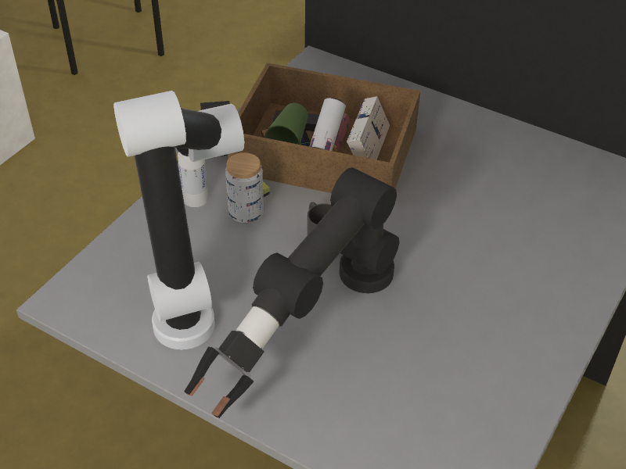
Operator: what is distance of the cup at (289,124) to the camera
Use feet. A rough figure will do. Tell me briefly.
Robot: Its depth is about 7 feet.
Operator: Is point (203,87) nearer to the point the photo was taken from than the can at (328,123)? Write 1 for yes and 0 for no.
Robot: 0
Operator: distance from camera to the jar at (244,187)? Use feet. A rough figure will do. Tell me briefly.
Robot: Roughly 7 feet.
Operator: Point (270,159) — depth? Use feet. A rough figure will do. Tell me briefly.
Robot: Close to 7 feet.
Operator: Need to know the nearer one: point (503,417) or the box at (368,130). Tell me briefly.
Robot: Point (503,417) is nearer.
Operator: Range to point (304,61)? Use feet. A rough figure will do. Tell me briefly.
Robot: Point (304,61) sits about 9 feet away.
